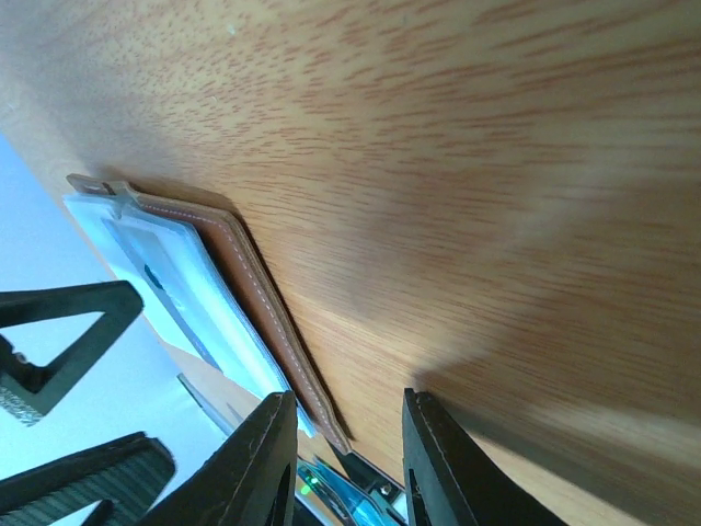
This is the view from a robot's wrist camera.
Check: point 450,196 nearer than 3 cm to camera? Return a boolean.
False
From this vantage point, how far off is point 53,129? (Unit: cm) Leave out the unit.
21.9
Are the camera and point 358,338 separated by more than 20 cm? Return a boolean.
False
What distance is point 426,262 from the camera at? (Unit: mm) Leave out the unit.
65
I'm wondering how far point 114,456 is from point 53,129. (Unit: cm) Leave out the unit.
18.7
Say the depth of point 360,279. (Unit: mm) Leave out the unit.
83
